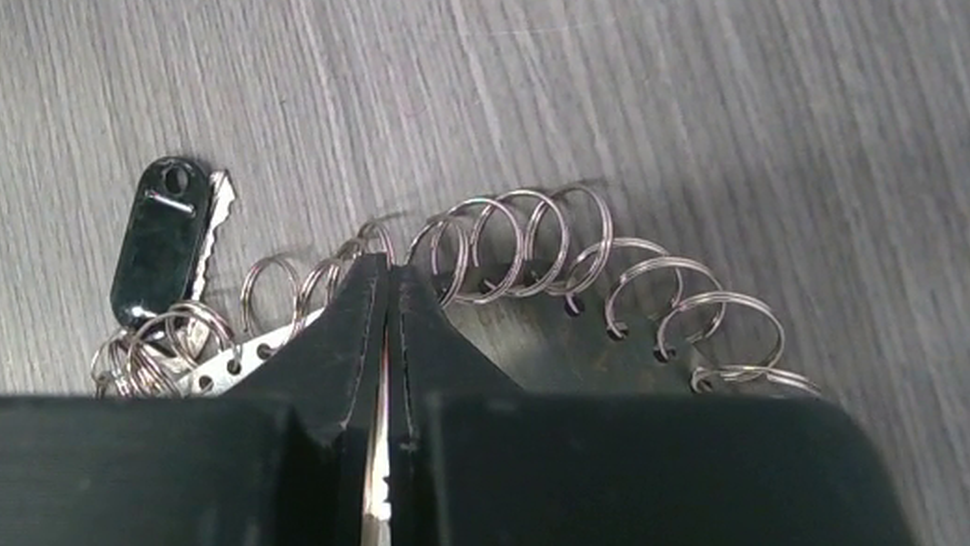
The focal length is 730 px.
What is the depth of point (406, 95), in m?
0.166
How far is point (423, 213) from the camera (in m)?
0.165
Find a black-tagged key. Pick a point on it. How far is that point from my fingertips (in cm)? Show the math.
Where the fingertips would meet: at (385, 279), depth ≈ 14.9 cm
Black-tagged key: at (170, 209), depth ≈ 18.5 cm
Ahead = object depth - fingertip depth = 18.5 - 14.9 = 3.6 cm
Right of the fingertips ≈ -5.5 cm
Down from the fingertips ≈ -1.3 cm
Distance = sqrt(ahead^2 + right^2 + down^2) = sqrt(3.6^2 + (-5.5)^2 + (-1.3)^2) = 6.7 cm
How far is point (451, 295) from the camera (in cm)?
16.2
